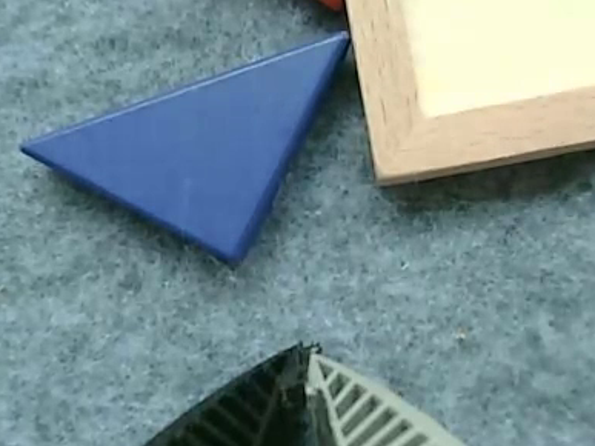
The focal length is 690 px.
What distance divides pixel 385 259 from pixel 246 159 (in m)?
0.032

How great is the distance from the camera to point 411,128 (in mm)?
126

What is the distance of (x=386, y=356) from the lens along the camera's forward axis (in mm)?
131

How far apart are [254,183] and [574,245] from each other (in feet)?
0.200

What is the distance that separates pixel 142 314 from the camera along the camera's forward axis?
13.8 centimetres

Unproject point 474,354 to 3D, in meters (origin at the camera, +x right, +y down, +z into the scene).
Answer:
(0.033, 0.025, 0.129)

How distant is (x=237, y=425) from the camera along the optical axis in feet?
0.347

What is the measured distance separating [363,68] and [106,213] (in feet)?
0.191

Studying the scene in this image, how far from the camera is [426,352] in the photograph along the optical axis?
130 millimetres

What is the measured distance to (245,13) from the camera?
0.142 metres

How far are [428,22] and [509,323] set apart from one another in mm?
59

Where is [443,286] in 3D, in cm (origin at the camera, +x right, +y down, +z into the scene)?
(2.8, 1.2, 13.1)

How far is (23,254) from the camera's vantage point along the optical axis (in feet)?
0.469

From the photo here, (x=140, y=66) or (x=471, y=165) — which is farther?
(x=140, y=66)

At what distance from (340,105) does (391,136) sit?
0.052ft

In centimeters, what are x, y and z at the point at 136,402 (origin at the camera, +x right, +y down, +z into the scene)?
(-3.2, 3.5, 13.6)

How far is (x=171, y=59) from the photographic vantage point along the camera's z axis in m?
0.144

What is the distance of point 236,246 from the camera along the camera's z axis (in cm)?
12.8
